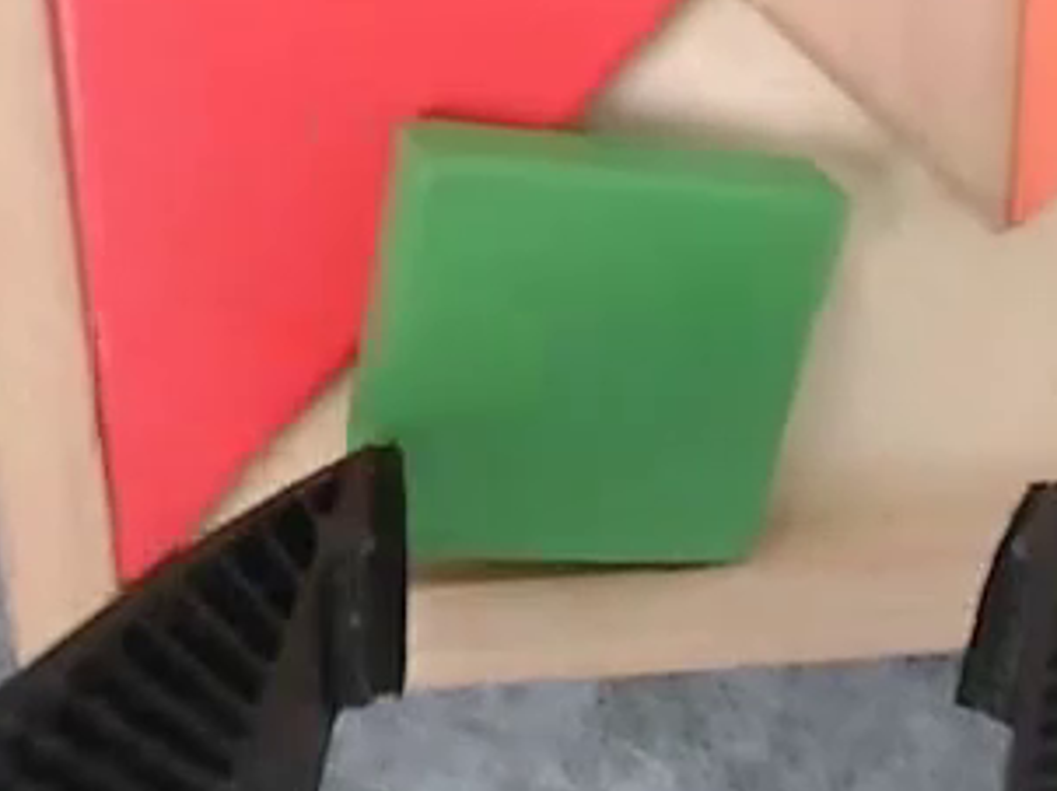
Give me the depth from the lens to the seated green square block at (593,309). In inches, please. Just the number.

5.1

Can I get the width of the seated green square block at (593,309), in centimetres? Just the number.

3.6

